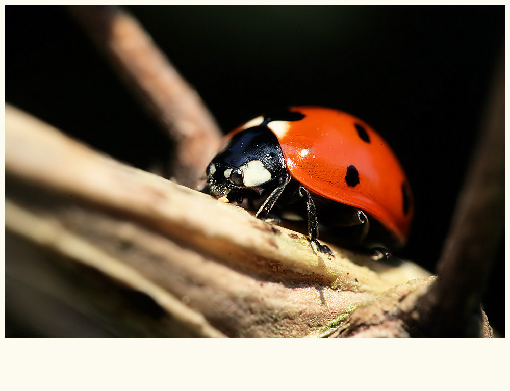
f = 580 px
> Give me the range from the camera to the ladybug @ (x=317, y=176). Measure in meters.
0.021 meters.
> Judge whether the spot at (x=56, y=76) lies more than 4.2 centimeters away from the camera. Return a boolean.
false
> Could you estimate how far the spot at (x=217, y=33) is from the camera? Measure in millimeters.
It's roughly 26 millimeters from the lens.
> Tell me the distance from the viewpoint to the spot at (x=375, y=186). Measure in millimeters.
Somewhere near 21 millimeters.
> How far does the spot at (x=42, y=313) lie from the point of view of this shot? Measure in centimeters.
It's roughly 2.0 centimeters from the lens.
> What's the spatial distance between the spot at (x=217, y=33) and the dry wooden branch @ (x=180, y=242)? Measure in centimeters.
They're about 1.2 centimeters apart.
